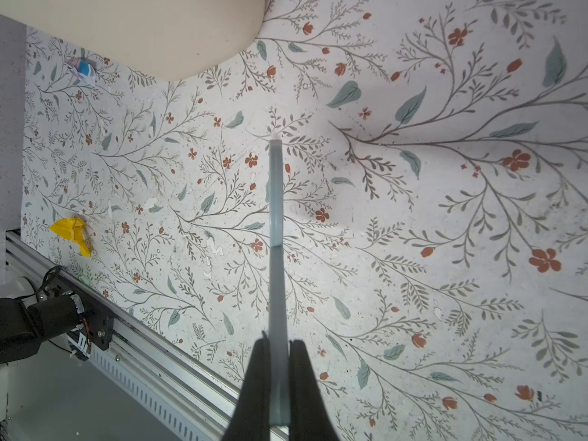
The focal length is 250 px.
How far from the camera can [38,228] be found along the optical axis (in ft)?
1.622

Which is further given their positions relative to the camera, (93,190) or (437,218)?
(93,190)

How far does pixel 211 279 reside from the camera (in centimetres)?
33.0

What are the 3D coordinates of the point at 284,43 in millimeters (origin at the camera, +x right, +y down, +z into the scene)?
(-11, -180, 264)

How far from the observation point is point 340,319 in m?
0.269

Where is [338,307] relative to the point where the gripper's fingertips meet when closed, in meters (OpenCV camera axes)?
(0.053, 0.038, 0.173)

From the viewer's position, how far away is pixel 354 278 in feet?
0.851

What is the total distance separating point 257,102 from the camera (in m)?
0.282

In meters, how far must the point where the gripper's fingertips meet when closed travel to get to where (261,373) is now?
0.021

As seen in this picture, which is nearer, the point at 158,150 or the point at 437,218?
the point at 437,218

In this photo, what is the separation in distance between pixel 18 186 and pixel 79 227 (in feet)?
1.030

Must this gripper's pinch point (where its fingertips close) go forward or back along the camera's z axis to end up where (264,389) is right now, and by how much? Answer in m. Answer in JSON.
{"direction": "back", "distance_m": 0.025}

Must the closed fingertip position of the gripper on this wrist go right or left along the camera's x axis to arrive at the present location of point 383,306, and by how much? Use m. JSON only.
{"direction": "right", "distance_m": 0.094}

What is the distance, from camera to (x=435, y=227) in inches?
8.99

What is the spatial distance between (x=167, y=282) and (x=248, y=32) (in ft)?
1.068

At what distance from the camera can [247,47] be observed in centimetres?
28.0

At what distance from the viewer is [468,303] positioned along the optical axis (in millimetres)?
225

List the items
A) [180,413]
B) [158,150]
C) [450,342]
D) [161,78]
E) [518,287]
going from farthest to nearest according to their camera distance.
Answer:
1. [180,413]
2. [158,150]
3. [161,78]
4. [450,342]
5. [518,287]

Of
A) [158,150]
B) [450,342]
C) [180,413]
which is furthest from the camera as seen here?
[180,413]

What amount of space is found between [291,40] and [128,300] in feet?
1.425

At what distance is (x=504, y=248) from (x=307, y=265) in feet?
0.565

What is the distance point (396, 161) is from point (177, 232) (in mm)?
292

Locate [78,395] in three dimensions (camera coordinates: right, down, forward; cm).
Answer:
(-44.0, 33.5, 48.6)

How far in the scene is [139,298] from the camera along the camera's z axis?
0.390 metres

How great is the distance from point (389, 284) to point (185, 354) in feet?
1.013

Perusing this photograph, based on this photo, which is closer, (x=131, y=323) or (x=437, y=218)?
(x=437, y=218)

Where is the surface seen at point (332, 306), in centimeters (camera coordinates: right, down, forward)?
(4.1, 8.6, 27.0)
